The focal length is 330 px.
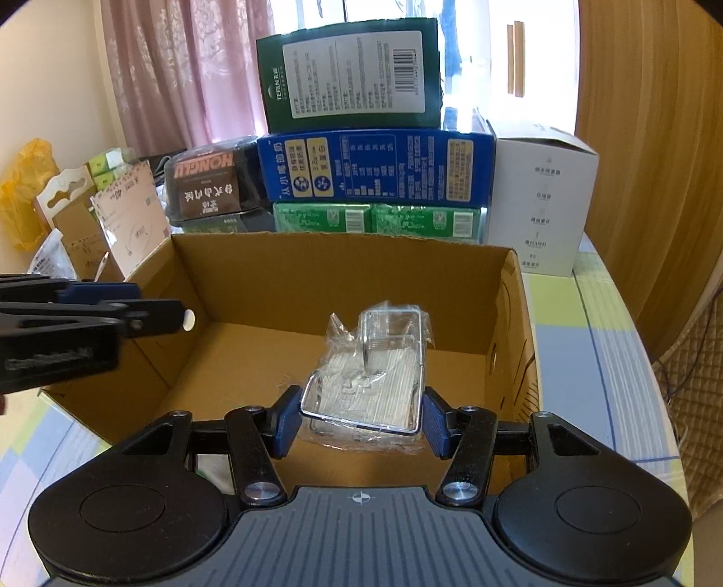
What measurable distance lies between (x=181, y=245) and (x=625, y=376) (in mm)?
493

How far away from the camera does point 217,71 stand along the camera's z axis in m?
1.10

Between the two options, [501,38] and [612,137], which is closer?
[612,137]

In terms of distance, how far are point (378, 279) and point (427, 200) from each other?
144 mm

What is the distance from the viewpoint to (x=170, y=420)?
78 mm

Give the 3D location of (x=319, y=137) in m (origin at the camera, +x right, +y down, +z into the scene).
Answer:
(-0.047, -0.197, 0.346)

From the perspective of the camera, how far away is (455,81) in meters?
1.31

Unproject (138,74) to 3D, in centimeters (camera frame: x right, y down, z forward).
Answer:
(-114.9, -122.2, 112.2)

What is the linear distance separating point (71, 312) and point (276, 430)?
0.08 meters

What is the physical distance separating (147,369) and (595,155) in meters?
0.54

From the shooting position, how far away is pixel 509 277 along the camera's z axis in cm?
22.3

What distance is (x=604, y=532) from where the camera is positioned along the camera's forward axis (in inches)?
1.45

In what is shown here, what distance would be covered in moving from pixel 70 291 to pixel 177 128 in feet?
5.47

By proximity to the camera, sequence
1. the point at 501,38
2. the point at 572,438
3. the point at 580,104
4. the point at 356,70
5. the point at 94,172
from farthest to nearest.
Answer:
the point at 94,172 → the point at 501,38 → the point at 580,104 → the point at 356,70 → the point at 572,438

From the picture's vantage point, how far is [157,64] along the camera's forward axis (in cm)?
106.7

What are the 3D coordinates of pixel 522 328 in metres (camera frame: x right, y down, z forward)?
(0.093, 0.010, 0.180)

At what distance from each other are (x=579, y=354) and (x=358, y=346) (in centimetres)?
29.2

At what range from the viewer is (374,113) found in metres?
0.31

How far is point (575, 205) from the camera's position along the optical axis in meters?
0.34

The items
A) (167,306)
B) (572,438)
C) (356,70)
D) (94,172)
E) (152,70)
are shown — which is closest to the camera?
(572,438)

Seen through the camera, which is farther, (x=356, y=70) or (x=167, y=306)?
(x=356, y=70)

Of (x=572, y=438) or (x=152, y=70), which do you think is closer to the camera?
(x=572, y=438)

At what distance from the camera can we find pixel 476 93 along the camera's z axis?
1210mm
